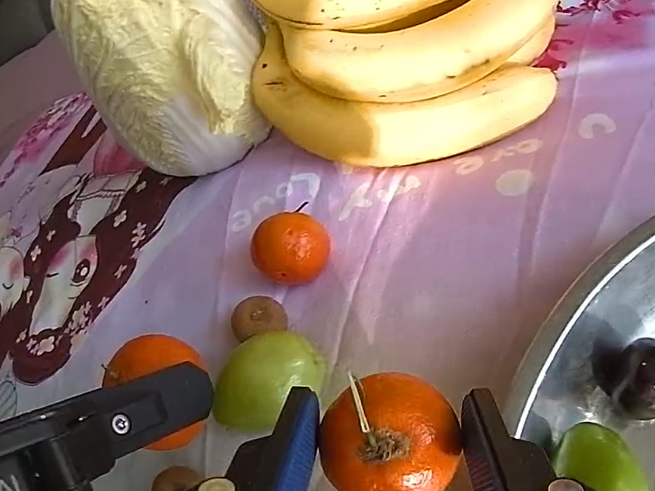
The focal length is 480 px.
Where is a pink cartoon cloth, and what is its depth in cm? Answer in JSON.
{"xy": [649, 99], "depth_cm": 22.5}
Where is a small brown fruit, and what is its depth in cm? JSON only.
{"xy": [260, 317], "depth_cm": 20.9}
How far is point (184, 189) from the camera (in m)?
0.308
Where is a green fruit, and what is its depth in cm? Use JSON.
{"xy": [602, 465], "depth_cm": 12.8}
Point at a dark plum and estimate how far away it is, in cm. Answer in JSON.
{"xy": [641, 377], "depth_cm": 14.2}
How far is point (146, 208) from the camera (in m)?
0.312
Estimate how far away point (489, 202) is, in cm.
22.0
